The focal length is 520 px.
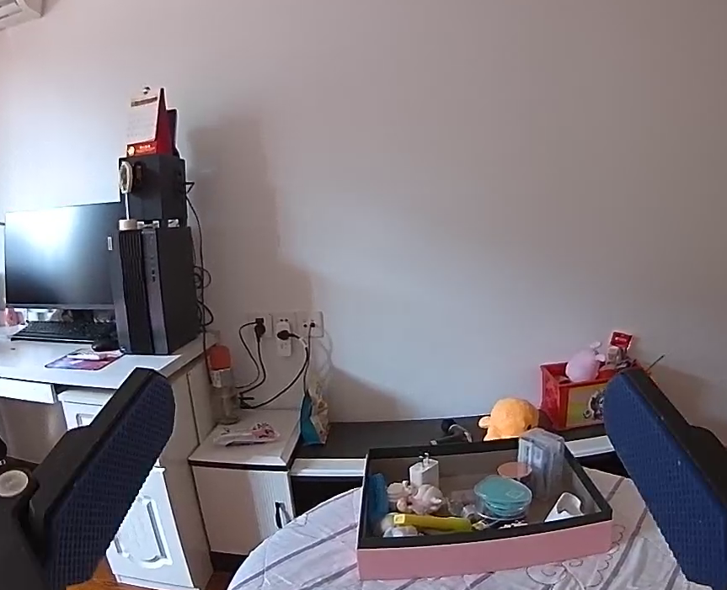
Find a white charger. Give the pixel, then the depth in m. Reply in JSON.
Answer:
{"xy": [424, 470], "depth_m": 0.667}

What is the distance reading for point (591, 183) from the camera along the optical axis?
1.63 metres

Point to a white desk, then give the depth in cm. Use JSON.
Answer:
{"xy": [36, 361], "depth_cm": 134.8}

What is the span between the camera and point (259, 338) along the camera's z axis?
1.73 m

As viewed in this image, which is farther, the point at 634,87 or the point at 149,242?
the point at 634,87

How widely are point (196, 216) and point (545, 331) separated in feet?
4.15

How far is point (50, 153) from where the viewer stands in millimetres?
1731

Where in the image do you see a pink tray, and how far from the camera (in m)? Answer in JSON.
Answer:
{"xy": [482, 555], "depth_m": 0.503}

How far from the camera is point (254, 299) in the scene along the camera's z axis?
5.713ft

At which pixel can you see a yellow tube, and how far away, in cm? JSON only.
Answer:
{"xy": [435, 523], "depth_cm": 55.6}

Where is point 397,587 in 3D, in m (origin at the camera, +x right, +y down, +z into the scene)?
(0.032, 0.319, 0.497)

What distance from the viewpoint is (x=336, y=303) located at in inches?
68.01

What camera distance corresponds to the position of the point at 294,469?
4.720 feet

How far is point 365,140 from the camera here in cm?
165.9

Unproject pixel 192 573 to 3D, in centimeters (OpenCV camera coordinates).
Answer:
(-50.9, 84.8, 133.5)

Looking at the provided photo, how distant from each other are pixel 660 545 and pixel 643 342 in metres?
1.39

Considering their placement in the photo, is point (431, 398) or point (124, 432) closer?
point (124, 432)

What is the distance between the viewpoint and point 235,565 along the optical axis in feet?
4.84

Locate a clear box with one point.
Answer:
[542, 456]

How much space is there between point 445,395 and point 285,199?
856 mm

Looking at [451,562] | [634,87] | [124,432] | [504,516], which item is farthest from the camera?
[634,87]

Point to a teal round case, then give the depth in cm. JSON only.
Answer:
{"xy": [503, 498], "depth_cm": 56.8}

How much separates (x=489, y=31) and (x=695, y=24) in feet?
2.90
